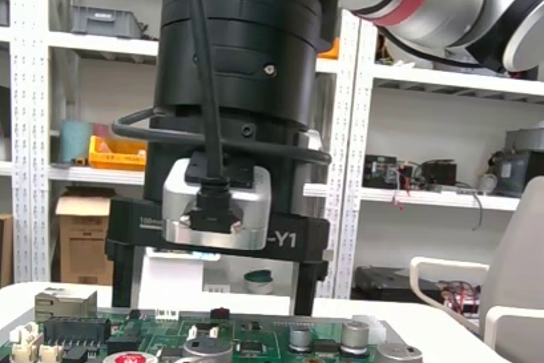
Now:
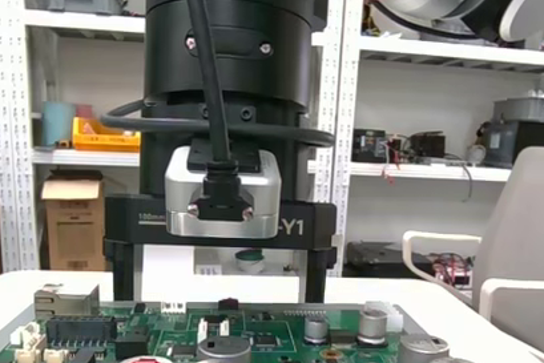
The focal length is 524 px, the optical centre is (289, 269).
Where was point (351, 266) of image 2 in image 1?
[360, 290]
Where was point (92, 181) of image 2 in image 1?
[105, 198]
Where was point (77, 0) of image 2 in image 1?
[99, 24]
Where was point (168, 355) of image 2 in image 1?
[156, 355]
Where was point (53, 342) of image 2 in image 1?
[50, 341]
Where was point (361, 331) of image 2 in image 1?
[343, 341]
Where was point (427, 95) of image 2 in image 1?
[439, 123]
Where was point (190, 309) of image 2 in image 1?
[183, 317]
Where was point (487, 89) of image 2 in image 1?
[499, 119]
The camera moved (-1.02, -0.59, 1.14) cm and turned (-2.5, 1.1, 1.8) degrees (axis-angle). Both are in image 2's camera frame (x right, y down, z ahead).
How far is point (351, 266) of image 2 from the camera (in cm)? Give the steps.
Same point in image 1: (360, 290)
Lens distortion: small
With the camera's turn undone = (360, 290) rotated by (2.5, -1.1, -1.8) degrees = (350, 265)
Parallax in x = 350 - 351 = -1 px, too small to triangulate
Depth by eye ~ 260.1 cm
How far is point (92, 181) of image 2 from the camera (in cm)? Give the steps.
Same point in image 1: (105, 198)
Lens distortion: small
With the camera's turn undone = (105, 198) rotated by (2.5, -1.1, -1.8) degrees = (90, 180)
Parallax in x = 90 - 92 = -2 px, too small to triangulate
Depth by eye ~ 247.5 cm
